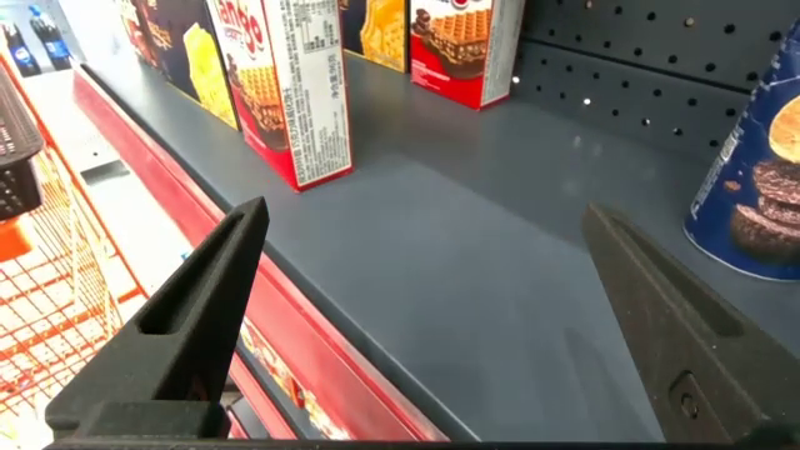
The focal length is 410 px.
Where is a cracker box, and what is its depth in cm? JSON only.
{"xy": [465, 30], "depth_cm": 38.5}
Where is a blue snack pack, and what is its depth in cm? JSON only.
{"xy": [743, 220], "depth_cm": 24.4}
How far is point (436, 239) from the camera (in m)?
0.27
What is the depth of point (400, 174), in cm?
32.4
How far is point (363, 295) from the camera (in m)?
0.24
